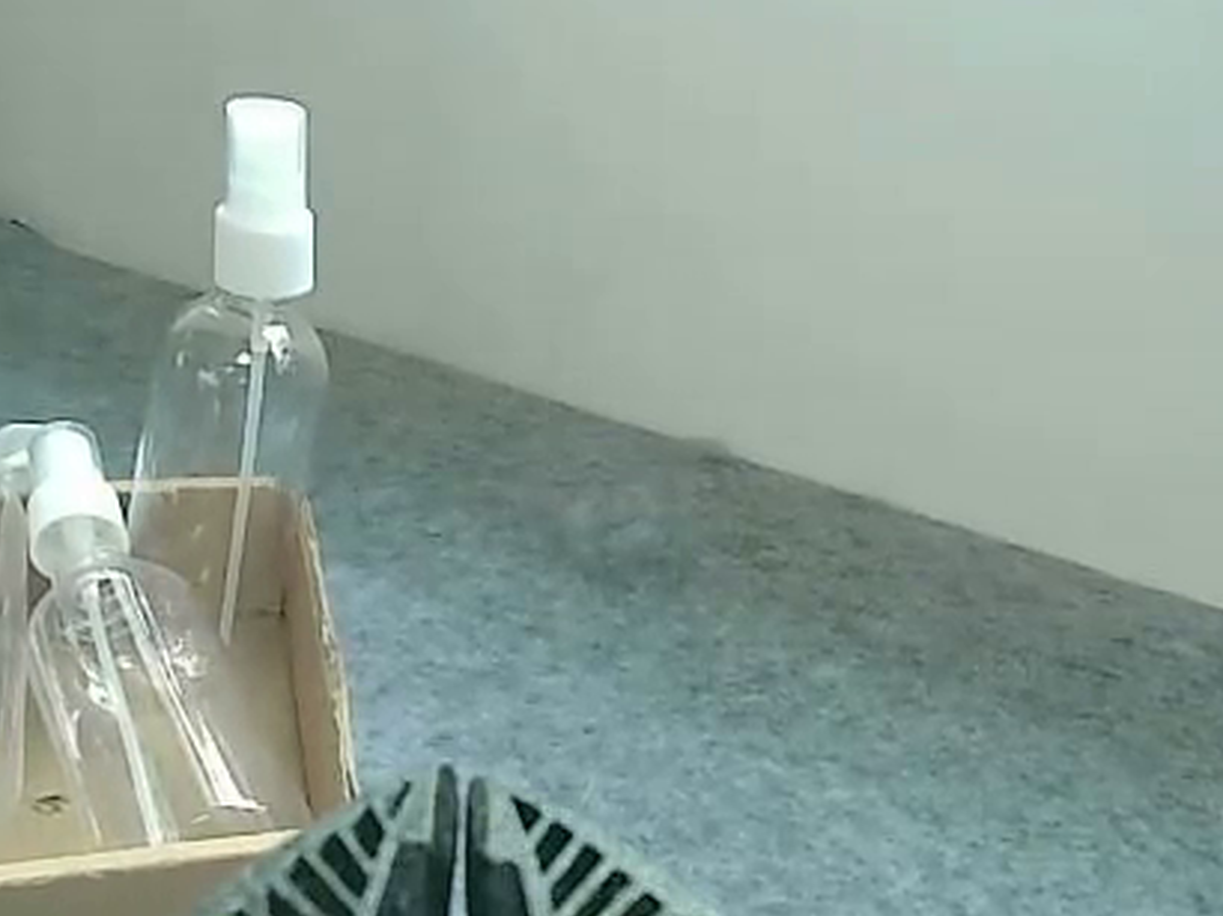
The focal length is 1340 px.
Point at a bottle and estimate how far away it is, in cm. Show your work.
Location: (237, 395)
Edge pixels: (204, 556), (299, 106)
Size in pixels = sqrt((299 - 204)^2 + (556 - 106)^2) = 460 px
Actual size: about 11.4 cm
Distance from the camera = focal length * actual size / size in pixels = 1340 * 11.4 / 460 = 33.2 cm
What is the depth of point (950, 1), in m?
0.40
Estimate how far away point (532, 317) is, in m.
0.53
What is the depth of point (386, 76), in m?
0.52
